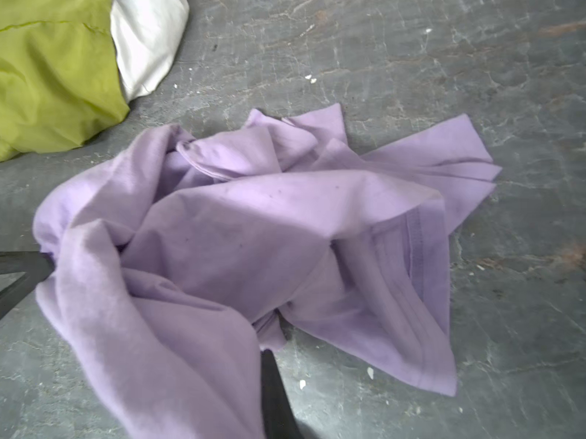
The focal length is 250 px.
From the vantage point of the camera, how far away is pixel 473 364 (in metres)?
0.182

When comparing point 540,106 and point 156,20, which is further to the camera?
point 156,20

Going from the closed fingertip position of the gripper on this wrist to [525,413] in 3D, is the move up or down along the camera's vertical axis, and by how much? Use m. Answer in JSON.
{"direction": "down", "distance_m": 0.060}

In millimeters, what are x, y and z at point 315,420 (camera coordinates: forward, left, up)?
(185, -15, -139)

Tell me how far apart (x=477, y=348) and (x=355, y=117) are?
7.41 inches

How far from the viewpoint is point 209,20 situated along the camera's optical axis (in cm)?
30.0

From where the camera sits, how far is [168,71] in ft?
0.961

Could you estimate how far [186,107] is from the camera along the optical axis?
10.79 inches

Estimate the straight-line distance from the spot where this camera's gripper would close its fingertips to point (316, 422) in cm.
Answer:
13.1

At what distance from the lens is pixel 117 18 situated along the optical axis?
9.37 inches

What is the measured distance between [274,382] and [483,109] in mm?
250

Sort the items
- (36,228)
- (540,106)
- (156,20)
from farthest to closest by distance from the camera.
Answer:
(156,20) → (540,106) → (36,228)

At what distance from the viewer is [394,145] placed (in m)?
0.224

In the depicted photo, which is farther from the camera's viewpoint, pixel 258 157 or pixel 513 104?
pixel 513 104

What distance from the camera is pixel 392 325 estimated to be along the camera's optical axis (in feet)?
0.567

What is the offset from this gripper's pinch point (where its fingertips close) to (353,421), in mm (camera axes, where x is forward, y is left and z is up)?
(89, -56, -84)

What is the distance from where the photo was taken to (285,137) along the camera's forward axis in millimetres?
227

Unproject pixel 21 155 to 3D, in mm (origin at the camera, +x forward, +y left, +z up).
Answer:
(309, 403, 89)

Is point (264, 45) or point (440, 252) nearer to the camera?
point (440, 252)

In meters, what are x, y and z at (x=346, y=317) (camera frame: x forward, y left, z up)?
(0.183, -0.036, -0.066)

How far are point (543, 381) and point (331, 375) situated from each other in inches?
4.96

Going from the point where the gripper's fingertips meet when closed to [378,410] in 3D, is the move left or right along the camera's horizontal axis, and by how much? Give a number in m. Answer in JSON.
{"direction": "right", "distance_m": 0.073}

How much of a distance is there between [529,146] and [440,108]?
0.212 feet

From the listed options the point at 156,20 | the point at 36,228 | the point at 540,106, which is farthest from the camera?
the point at 156,20

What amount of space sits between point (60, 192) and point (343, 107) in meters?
0.249

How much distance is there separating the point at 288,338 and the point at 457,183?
0.172m

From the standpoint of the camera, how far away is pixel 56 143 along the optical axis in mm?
264
